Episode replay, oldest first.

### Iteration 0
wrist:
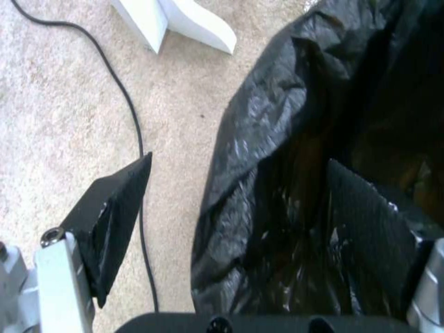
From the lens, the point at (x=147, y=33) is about 38.8 centimetres away.
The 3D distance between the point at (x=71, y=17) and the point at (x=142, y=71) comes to 20.5 centimetres.
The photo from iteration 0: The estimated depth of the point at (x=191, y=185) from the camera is 41.7 centimetres.

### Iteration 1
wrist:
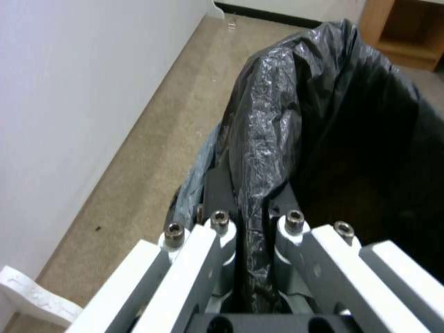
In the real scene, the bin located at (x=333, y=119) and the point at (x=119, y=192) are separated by 61.9 centimetres, point to point.
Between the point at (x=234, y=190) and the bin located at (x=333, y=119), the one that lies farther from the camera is the bin located at (x=333, y=119).
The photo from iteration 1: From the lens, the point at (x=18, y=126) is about 40.1 centimetres away.
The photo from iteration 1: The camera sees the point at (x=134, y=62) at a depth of 75.4 centimetres.
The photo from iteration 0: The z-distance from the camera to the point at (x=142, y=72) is 45.1 centimetres.
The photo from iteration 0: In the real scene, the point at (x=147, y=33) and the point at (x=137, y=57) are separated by 7.9 centimetres, point to point.
